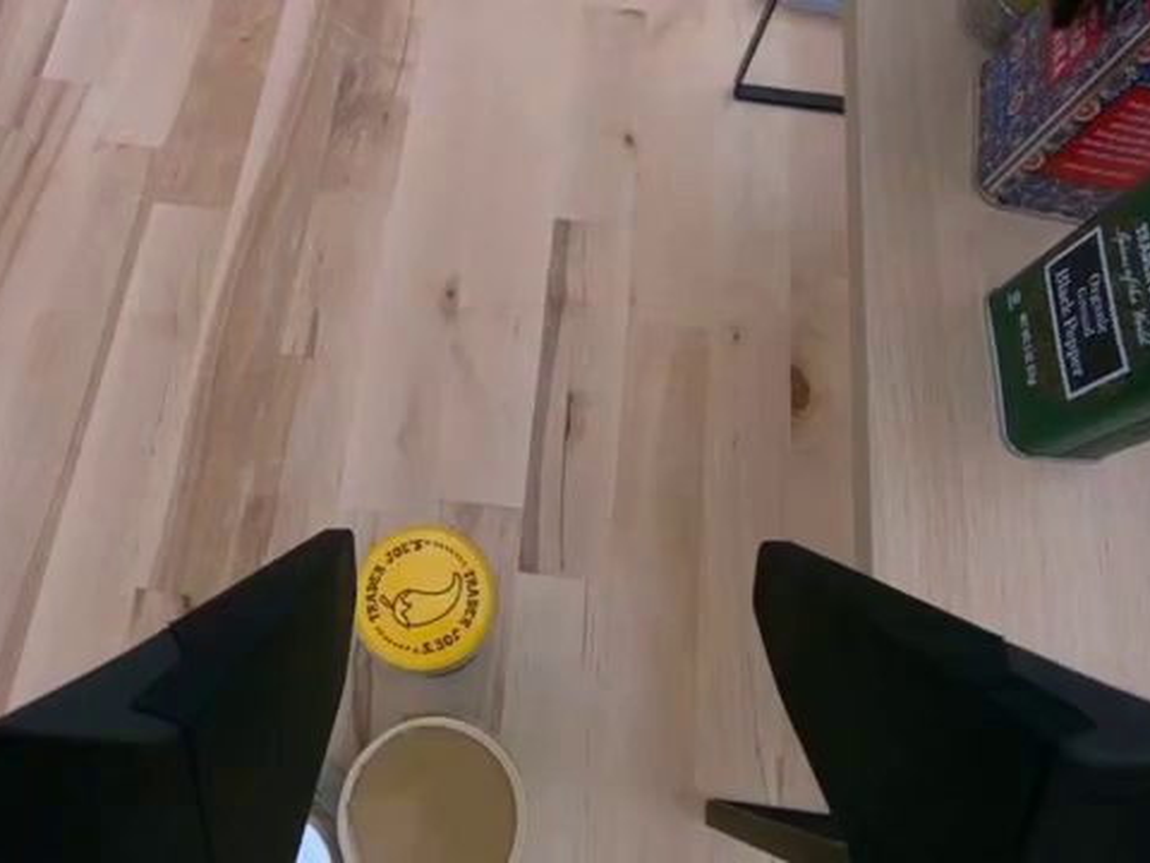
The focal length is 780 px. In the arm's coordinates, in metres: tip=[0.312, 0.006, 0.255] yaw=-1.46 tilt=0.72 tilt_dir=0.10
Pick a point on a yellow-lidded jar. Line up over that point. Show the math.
Yellow-lidded jar: at (425, 598)
Spot straight below the gripper: (507, 679)
Gap right in the picture ≈ -0.031 m
Gap up in the picture ≈ 0.020 m
Picture right, in the arm's axes = (cos(yaw), sin(yaw)) = (cos(-1.46), sin(-1.46)) = (0.111, -0.994)
Picture up, in the arm's axes = (-sin(yaw), cos(yaw)) = (0.994, 0.111)
Move = gap right · picture right + gap up · picture up = -0.031 · (0.111, -0.994) + 0.020 · (0.994, 0.111) = (0.016, 0.033) m
Target = tip + move = (0.312, 0.006) + (0.016, 0.033) = (0.328, 0.039) m
Distance to move = √(0.016² + 0.033²) = 0.037 m
Lined up before the move (within 0.02 m)? 0.037 ≥ 0.02, so no
